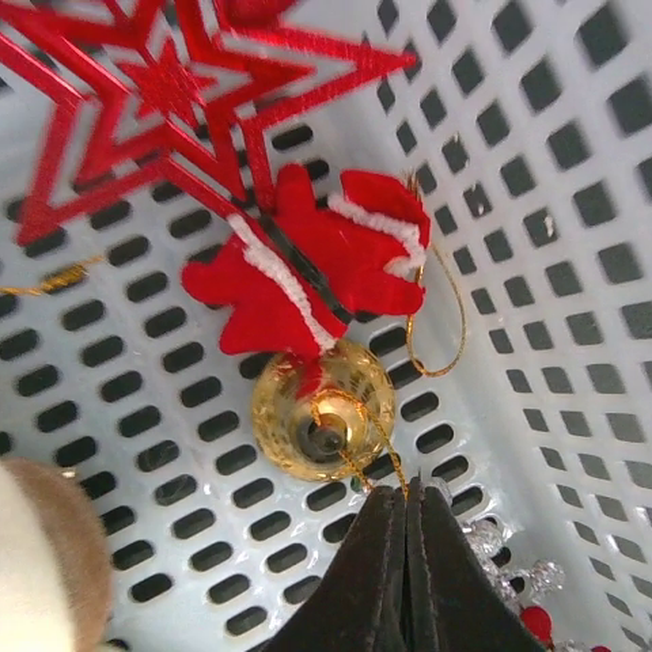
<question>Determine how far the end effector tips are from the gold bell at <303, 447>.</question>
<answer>3 cm</answer>
